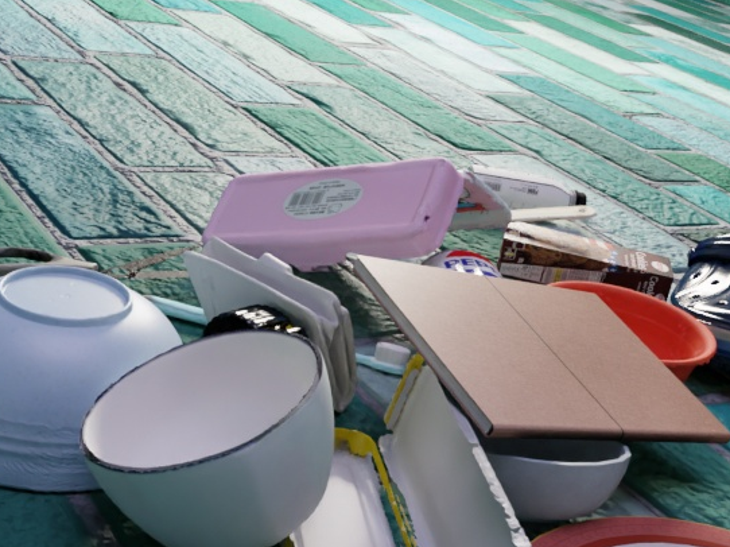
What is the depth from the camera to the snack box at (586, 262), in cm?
102.4
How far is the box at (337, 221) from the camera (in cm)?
89.1
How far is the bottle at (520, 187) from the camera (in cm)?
115.8
